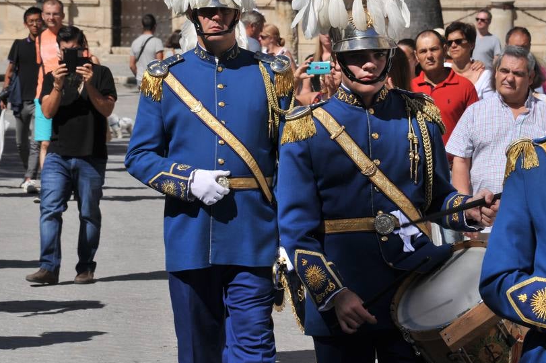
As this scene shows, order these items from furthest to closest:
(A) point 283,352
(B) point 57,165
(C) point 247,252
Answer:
1. (B) point 57,165
2. (A) point 283,352
3. (C) point 247,252

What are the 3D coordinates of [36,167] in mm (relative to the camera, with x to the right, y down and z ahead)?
(-2626, -153, 16589)

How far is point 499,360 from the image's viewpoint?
482 centimetres

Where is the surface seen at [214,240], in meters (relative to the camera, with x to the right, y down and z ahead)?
(-0.25, 0.25, 6.24)

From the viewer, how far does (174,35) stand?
19.0 m

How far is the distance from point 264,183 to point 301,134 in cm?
112

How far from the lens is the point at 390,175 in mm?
5246

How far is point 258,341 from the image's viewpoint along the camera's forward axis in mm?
6157

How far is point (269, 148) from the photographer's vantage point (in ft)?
21.1

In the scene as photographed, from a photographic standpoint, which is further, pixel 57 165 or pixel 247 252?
pixel 57 165

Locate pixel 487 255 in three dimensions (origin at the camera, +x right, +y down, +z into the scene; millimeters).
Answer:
(598, 206, 4134)

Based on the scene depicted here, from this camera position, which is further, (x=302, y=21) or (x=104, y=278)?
(x=104, y=278)

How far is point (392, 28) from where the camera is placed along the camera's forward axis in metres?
5.37

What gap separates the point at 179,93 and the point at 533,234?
8.44 ft

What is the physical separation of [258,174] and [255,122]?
0.74 feet

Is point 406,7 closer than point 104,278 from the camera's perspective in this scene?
Yes

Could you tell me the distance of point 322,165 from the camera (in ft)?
17.2

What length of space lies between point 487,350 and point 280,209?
919 mm

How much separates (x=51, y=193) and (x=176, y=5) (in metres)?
4.79

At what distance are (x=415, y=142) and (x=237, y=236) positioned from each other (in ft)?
3.97

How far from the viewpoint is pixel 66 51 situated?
37.0 ft

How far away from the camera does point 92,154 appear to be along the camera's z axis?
1130cm

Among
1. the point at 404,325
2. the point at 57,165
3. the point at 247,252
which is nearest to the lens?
the point at 404,325
